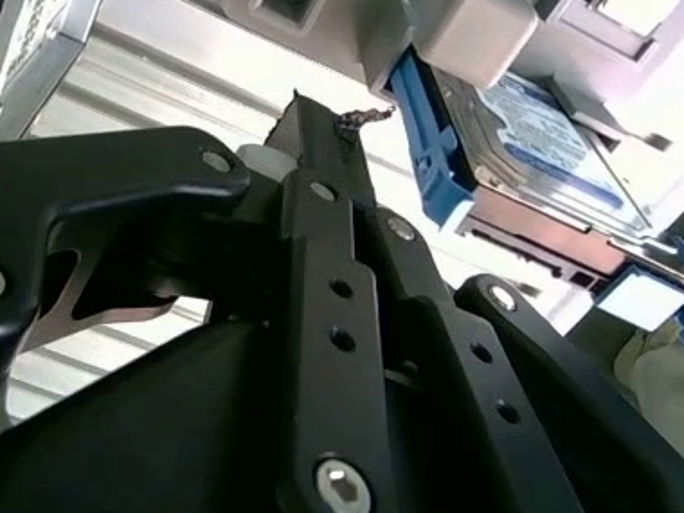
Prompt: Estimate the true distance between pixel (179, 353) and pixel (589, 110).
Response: 323 millimeters

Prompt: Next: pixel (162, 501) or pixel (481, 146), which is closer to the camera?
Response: It looks like pixel (162, 501) is nearer.

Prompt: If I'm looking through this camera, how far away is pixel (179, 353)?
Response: 81 millimeters or so.

